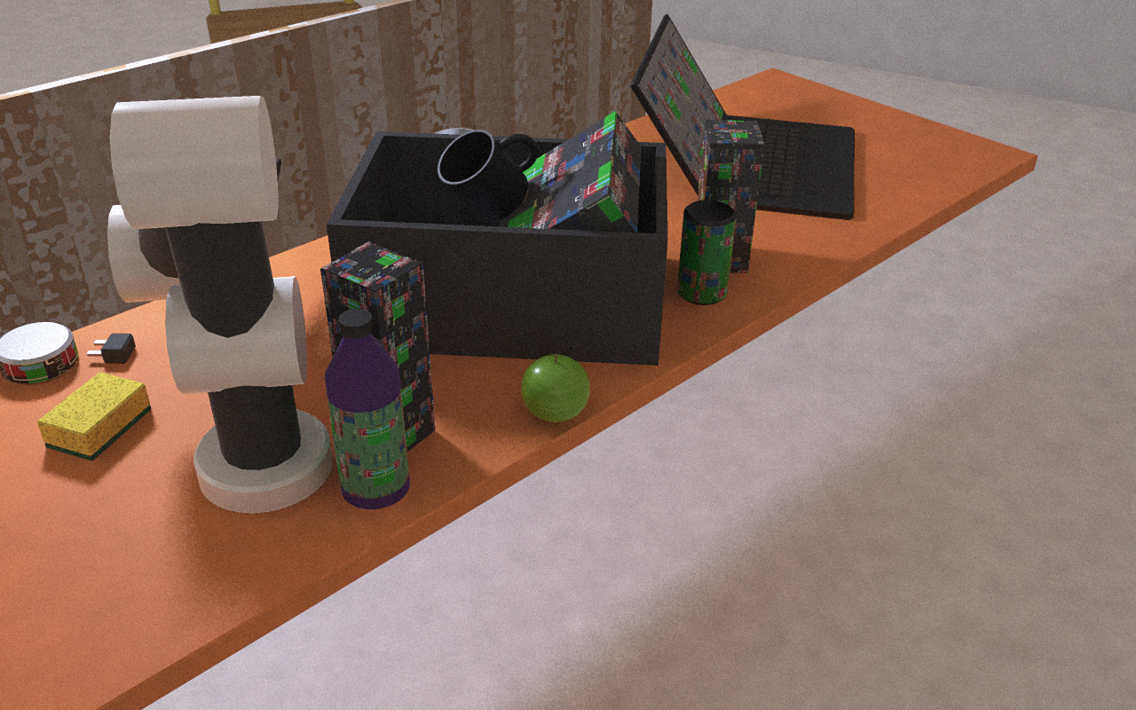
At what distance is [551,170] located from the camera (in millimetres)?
1302

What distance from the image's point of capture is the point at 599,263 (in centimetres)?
118.2

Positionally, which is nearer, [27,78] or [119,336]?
[119,336]

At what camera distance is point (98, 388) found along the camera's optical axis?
1.145 m

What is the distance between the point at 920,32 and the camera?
388.9 cm

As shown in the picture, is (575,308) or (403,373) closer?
(403,373)

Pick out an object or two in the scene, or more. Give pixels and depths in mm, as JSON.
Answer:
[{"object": "laptop", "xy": [792, 149], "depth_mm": 1741}, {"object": "mug", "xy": [494, 177], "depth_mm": 1242}]

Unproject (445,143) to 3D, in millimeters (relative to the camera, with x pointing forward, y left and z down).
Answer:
(1379, 159, -276)

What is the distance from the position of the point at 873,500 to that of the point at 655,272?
1078 millimetres

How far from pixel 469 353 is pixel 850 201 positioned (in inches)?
26.56

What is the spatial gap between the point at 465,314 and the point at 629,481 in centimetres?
94.5

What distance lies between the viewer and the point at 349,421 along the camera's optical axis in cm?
98.6

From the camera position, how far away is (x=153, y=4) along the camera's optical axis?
4.567 meters

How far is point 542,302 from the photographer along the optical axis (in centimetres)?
121.6

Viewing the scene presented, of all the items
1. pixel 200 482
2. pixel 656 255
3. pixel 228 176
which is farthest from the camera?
pixel 656 255

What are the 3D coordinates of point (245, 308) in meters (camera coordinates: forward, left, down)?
(0.932, 0.285, -0.041)

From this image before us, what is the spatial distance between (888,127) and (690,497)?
30.69 inches

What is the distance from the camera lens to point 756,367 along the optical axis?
242.0cm
